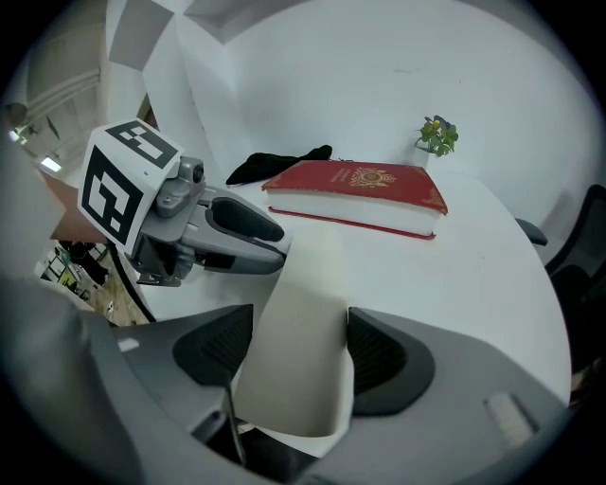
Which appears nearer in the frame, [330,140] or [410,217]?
[410,217]

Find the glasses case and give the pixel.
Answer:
(303,294)

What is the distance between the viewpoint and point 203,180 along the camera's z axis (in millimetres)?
116

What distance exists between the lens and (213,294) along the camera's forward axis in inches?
6.02

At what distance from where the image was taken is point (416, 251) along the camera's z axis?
0.149 m

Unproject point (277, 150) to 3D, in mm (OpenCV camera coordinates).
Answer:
(-95, -349, 497)

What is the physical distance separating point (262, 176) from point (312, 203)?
0.274 metres

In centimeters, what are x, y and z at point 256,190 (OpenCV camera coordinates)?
(-12.2, -13.0, 35.6)

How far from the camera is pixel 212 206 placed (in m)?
0.130

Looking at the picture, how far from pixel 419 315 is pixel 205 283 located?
0.246 metres

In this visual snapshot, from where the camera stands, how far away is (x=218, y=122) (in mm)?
369

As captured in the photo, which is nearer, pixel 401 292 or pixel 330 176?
pixel 401 292

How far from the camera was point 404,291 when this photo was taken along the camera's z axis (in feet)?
0.394

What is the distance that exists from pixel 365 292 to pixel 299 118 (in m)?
0.529

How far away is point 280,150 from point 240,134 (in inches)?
6.98

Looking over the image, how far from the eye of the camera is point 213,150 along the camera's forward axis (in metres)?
0.393

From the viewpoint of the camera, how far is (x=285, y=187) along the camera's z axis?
0.216m

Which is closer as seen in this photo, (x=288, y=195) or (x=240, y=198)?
(x=240, y=198)
